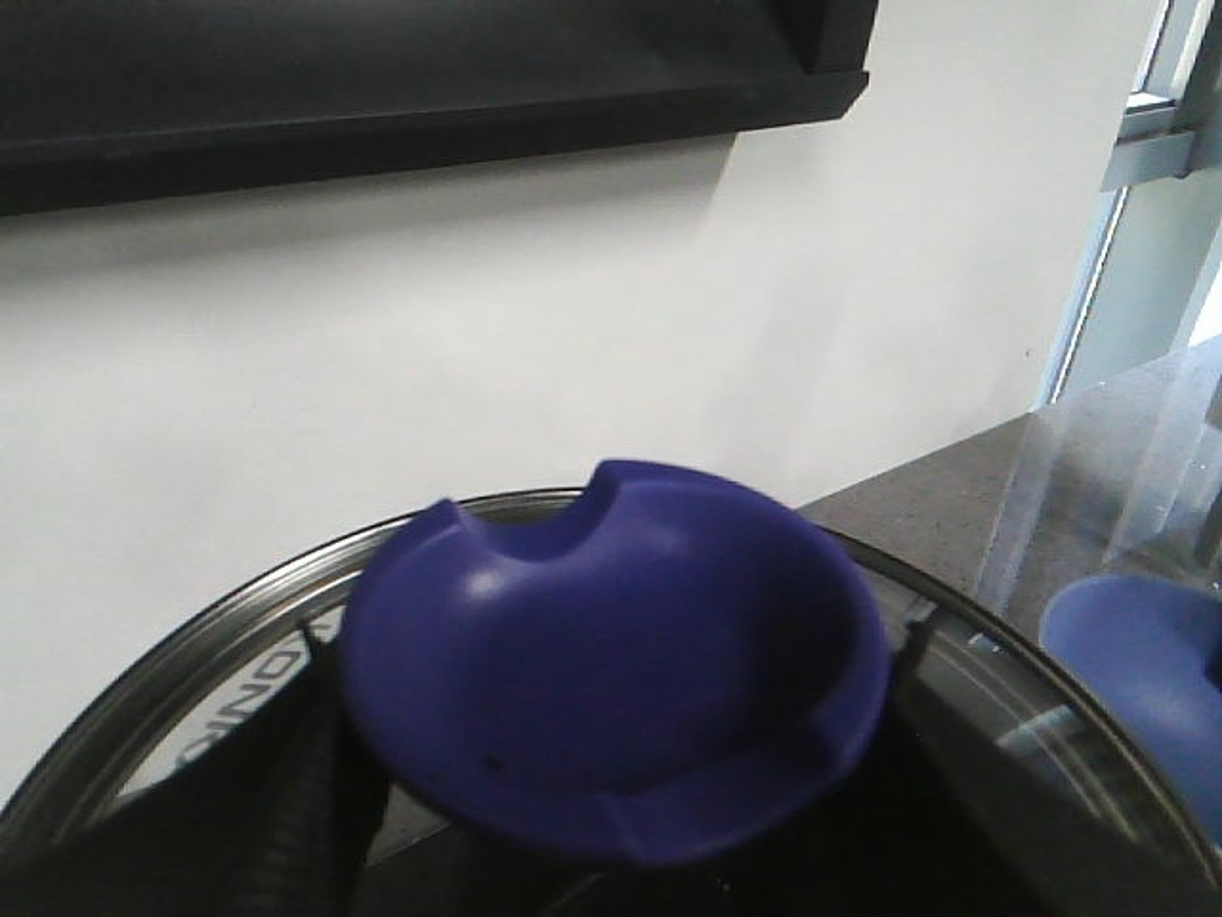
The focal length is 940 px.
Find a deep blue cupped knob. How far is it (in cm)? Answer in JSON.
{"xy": [634, 677], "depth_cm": 10.7}
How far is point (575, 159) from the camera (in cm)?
43.9
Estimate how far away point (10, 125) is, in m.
0.25
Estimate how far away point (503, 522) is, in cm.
19.4
